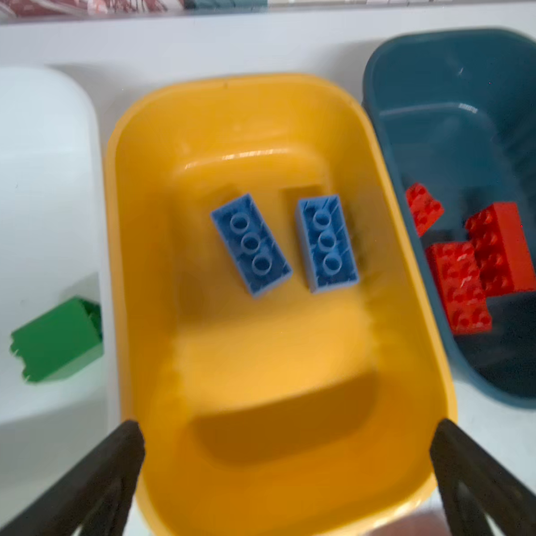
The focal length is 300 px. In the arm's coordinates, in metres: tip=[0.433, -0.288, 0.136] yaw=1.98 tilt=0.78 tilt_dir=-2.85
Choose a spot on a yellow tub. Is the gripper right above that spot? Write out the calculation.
Yellow tub: at (288, 395)
Where the gripper would land: (262, 397)
Gap right in the picture ≈ 0.018 m
Gap up in the picture ≈ 0.001 m
Picture right, in the arm's axes = (cos(yaw), sin(yaw)) = (cos(1.98), sin(1.98)) = (-0.398, 0.917)
Picture up, in the arm's axes = (-sin(yaw), cos(yaw)) = (-0.917, -0.398)
Move = gap right · picture right + gap up · picture up = 0.018 · (-0.398, 0.917) + 0.001 · (-0.917, -0.398) = (-0.008, 0.016) m
Goal = tip + move = (0.433, -0.288) + (-0.008, 0.016) = (0.425, -0.272) m
Distance to move = √((-0.008)² + 0.016²) = 0.018 m
Lined up (within 0.02 m)? 0.018 < 0.02, so yes
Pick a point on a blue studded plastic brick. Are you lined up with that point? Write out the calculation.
Blue studded plastic brick: at (261, 263)
Where the gripper would land: (262, 397)
Gap right in the picture ≈ -0.002 m
Gap up in the picture ≈ 0.083 m
Picture right, in the arm's axes = (cos(yaw), sin(yaw)) = (cos(1.98), sin(1.98)) = (-0.398, 0.917)
Picture up, in the arm's axes = (-sin(yaw), cos(yaw)) = (-0.917, -0.398)
Move = gap right · picture right + gap up · picture up = -0.002 · (-0.398, 0.917) + 0.083 · (-0.917, -0.398) = (-0.075, -0.035) m
Goal = tip + move = (0.433, -0.288) + (-0.075, -0.035) = (0.358, -0.323) m
Distance to move = √((-0.075)² + (-0.035)²) = 0.083 m
Lined up (within 0.02 m)? 0.083 ≥ 0.02, so no
